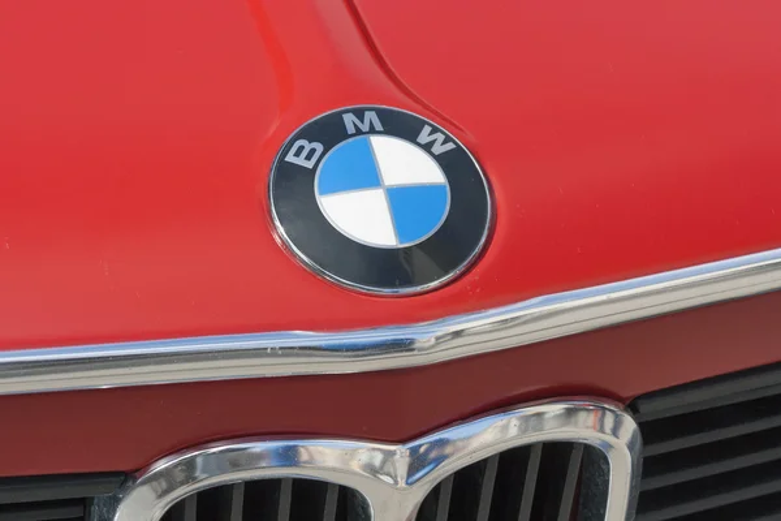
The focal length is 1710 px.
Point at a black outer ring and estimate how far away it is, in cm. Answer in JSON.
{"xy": [378, 259], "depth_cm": 60.9}
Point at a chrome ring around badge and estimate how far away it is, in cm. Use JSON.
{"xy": [379, 199], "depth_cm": 62.1}
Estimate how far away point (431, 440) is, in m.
0.637
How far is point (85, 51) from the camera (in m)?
0.655
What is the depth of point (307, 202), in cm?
61.6
